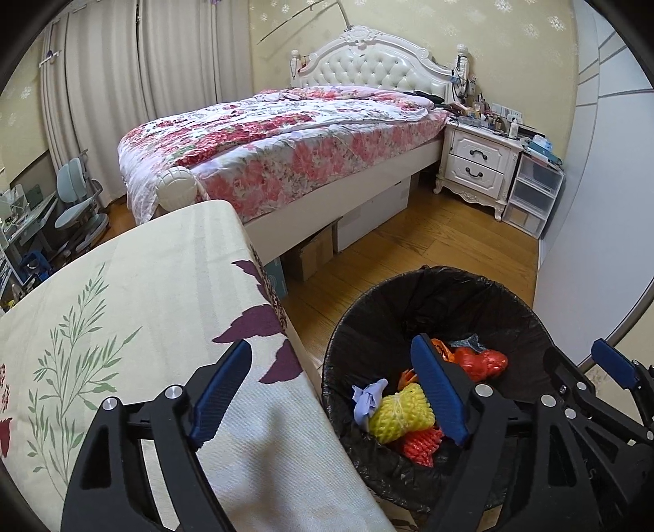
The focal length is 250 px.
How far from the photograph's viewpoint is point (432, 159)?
1.483 metres

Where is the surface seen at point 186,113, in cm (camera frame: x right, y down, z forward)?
(-116.6, -132.7, 150.2)

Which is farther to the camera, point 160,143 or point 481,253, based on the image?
point 481,253

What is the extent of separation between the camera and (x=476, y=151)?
1290 mm

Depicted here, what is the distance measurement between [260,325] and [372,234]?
4.017 ft

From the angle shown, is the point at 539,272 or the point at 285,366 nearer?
the point at 285,366

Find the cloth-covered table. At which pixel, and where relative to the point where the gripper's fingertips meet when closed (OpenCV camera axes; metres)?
(123, 287), offset (-0.210, -0.023, 0.063)

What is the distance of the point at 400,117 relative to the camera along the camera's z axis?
1.022m

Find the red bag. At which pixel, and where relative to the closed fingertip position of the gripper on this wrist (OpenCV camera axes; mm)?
[482, 360], offset (193, 72, 126)

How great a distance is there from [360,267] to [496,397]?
3.609 ft

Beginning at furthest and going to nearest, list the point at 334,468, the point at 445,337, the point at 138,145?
the point at 138,145 > the point at 445,337 > the point at 334,468

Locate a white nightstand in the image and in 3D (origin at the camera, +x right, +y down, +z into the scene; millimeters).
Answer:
[478,168], at (1002, -710, 1344)

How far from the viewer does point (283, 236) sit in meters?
0.817

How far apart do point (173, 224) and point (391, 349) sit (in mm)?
325

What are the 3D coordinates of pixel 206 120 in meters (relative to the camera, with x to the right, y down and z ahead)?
(-0.642, -0.814, 1.020)

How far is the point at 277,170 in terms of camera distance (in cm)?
65.2

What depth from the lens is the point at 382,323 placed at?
0.972ft

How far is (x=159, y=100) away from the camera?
1.715 m

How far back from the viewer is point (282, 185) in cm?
69.5

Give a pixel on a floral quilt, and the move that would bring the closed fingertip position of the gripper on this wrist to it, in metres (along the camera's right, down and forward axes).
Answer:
(286, 143), offset (-0.117, -0.405, 0.504)

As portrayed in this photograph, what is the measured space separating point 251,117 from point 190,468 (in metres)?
1.028
